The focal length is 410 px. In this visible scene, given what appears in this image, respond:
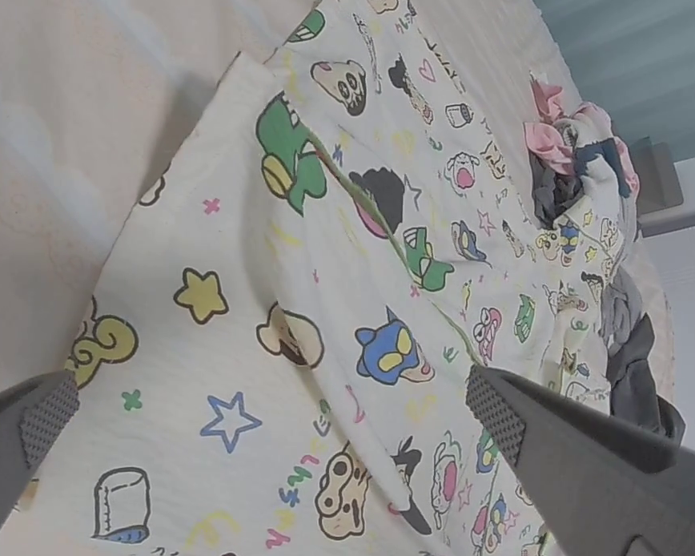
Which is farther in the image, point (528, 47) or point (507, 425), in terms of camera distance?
point (528, 47)

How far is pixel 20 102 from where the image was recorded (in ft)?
0.35

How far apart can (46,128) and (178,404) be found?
112 millimetres

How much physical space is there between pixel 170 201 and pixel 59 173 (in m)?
0.04

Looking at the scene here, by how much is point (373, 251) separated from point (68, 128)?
0.15m

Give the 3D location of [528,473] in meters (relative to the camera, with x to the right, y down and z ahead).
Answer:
(0.037, 0.041, 0.083)

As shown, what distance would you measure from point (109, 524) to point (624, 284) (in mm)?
918

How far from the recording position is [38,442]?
7.6 cm

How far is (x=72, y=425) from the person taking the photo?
0.12 metres

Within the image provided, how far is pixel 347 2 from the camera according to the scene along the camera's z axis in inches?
10.52

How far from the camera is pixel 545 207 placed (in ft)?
1.75

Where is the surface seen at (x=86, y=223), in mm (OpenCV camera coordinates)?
(-91, -16, 127)

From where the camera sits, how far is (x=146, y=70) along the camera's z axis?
5.77 inches

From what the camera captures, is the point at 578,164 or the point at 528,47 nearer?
the point at 578,164

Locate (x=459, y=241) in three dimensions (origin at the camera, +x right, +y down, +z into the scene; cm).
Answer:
(9.0, -2.7, 33.5)

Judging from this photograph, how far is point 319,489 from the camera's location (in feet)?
0.64

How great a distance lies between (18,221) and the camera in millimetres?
109

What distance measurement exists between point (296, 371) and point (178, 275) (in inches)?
2.79

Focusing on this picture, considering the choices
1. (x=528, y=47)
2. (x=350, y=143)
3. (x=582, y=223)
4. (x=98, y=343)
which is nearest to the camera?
(x=98, y=343)

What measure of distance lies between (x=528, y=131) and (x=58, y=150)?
0.59 meters

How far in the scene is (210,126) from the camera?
0.509ft

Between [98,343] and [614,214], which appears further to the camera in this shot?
[614,214]

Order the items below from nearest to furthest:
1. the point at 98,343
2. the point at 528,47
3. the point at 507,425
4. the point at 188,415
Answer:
1. the point at 507,425
2. the point at 98,343
3. the point at 188,415
4. the point at 528,47
